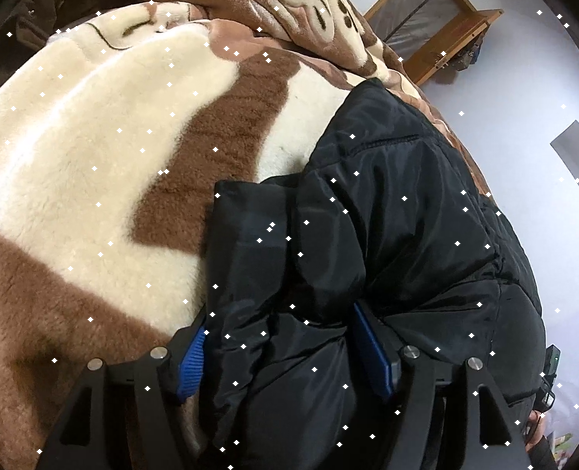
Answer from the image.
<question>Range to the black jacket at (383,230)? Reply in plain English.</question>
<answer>It's 10.2 cm away.</answer>
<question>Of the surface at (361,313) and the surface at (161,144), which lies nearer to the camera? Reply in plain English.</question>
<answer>The surface at (361,313), by the look of it.</answer>
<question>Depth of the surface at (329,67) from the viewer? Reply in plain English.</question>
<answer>Somewhere near 35.8 cm.</answer>
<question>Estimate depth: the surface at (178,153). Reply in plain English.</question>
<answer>It's about 12.7 cm away.</answer>
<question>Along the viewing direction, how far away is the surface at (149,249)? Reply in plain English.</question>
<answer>9.4 cm, roughly.</answer>
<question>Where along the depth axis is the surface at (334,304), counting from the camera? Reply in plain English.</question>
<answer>Roughly 9.6 cm from the viewpoint.</answer>
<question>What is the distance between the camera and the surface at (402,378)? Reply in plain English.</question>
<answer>The camera is 6.4 cm from the surface at (402,378).</answer>
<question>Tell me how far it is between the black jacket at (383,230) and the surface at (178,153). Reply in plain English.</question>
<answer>Straight line: 12.2 cm.</answer>
